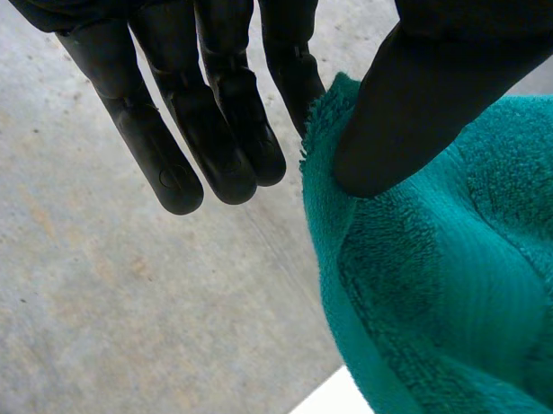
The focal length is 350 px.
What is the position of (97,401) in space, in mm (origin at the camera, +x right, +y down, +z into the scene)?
(-321, 351, 626)

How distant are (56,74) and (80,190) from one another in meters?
0.254

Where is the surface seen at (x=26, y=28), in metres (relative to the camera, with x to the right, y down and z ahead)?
(-0.518, -0.371, 0.724)

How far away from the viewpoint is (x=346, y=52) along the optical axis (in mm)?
896

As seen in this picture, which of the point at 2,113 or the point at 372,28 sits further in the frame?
the point at 372,28

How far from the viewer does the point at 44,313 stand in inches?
24.94

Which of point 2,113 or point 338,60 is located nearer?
point 2,113

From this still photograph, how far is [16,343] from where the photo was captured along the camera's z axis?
2.018 feet

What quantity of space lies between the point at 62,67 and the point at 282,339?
2.374 ft

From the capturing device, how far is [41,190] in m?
0.671

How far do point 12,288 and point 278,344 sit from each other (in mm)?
507

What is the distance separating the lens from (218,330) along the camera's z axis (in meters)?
0.697

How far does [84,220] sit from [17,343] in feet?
0.787

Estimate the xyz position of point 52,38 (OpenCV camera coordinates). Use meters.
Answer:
(-0.471, -0.356, 0.734)

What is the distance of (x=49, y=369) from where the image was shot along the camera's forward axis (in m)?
0.619

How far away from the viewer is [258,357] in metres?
0.704

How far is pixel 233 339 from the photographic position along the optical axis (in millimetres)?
700

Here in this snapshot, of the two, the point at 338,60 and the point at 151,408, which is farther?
the point at 338,60

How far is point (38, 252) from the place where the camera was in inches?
25.58

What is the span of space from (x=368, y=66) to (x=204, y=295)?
689 millimetres

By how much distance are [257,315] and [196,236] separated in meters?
0.204
